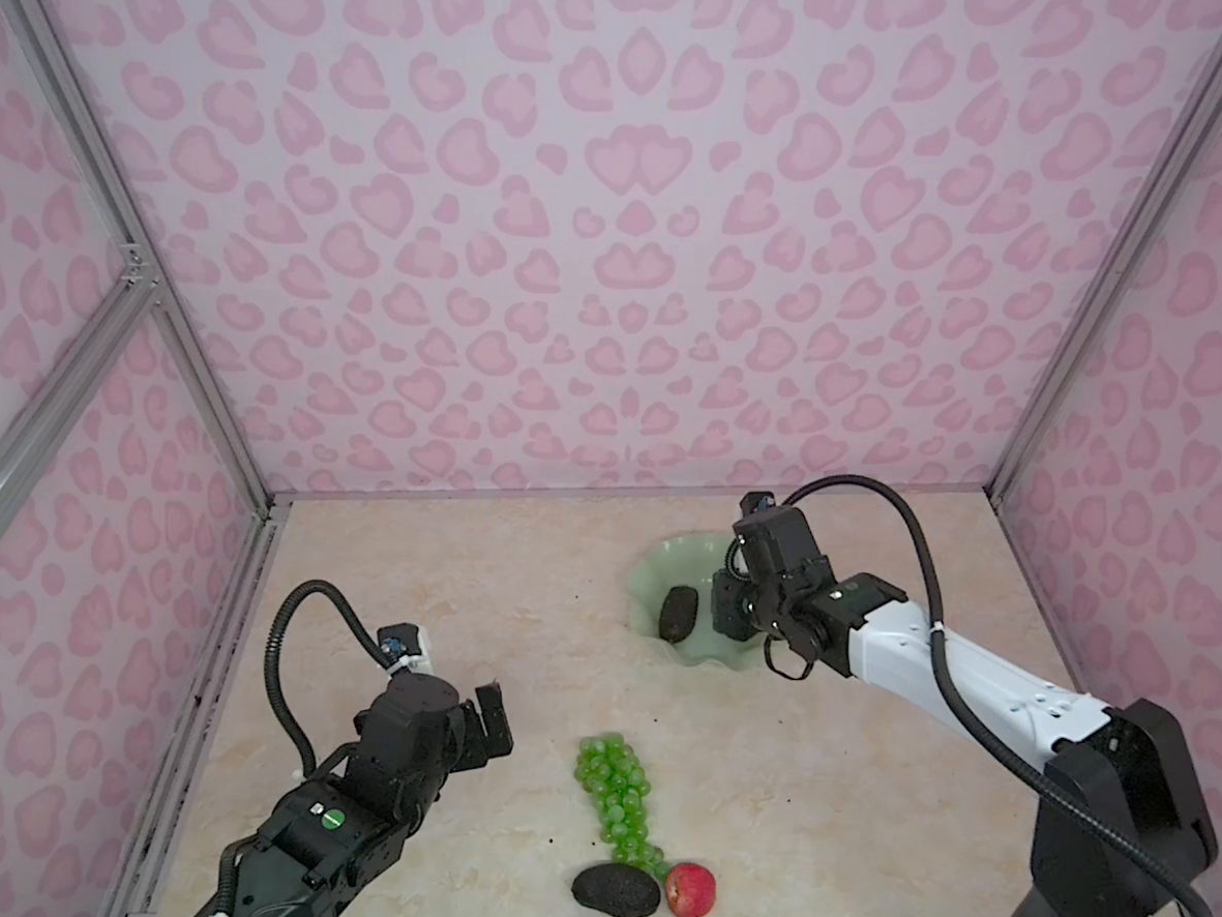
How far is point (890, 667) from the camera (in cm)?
59.6
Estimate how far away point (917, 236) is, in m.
0.955
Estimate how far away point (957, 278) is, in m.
0.991
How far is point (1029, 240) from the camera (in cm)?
95.1
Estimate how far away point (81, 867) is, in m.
0.854
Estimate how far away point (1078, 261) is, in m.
0.974
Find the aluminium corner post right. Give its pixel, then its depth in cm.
(1150, 207), 89.1 cm
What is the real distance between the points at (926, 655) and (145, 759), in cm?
92.6
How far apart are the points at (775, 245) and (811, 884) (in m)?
0.756
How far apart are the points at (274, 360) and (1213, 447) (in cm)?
116.0
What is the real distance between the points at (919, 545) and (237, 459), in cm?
98.4
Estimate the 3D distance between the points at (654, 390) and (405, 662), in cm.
62.3
